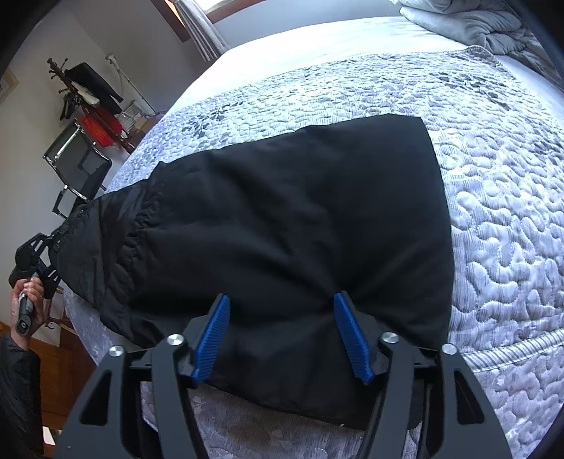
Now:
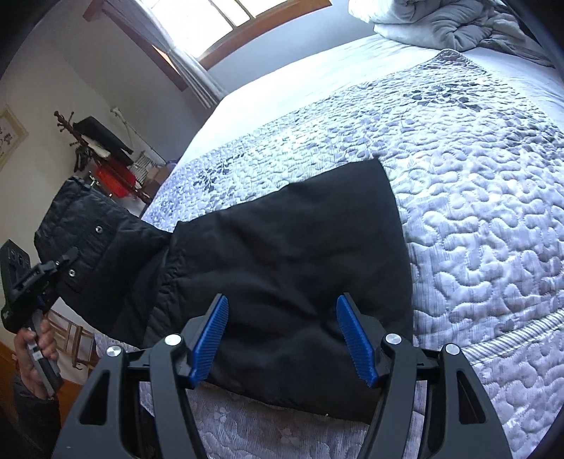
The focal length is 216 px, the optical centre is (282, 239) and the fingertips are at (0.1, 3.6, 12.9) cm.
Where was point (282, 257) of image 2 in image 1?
[293, 215]
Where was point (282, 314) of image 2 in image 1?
[288, 291]
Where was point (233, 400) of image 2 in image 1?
[211, 391]
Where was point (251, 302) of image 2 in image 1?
[247, 271]
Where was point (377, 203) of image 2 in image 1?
[419, 166]
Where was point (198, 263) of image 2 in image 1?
[177, 211]
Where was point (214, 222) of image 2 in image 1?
[203, 162]
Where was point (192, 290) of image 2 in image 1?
[166, 246]
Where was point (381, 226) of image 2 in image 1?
[424, 196]
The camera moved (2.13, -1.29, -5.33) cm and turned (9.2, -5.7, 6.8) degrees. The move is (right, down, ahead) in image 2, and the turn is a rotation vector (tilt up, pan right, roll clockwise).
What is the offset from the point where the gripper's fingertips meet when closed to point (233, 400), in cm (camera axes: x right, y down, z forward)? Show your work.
In image 1: (211, 391)
Lens distortion: too large to triangulate
Depth ≈ 18.8 cm
Right of the camera ≈ -5.4 cm
Down from the camera ≈ 18.2 cm
From the fingertips = (right, down, depth) - fingertips = (-5.4, 18.2, 18.8) - (0.1, 3.6, 12.9) = (-5.5, 14.6, 5.9) cm
Between the fingers? no
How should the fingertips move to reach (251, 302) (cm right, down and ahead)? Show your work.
In image 1: (247, 271)
Lens distortion: small
Without the rotation = (247, 271) rotated by (-9.2, 5.7, -6.8) degrees = (274, 310)
Disparity in x = 274 - 251 = 23 px
Pixels from centre = 274 - 282 = -8 px
Depth = (focal length · move right - pixels from centre · move ahead) / disparity = (216 · 2.13 - (-8) · (-5.33)) / 23 = (460.08 - 42.64) / 23 = 417.44 / 23 = 18.1 cm
Right of the camera ≈ -2.6 cm
Down from the camera ≈ 5.5 cm
From the fingertips = (right, down, depth) - fingertips = (-2.6, 5.5, 18.1) - (0.1, 3.6, 12.9) = (-2.7, 1.9, 5.2) cm
Between the fingers? no
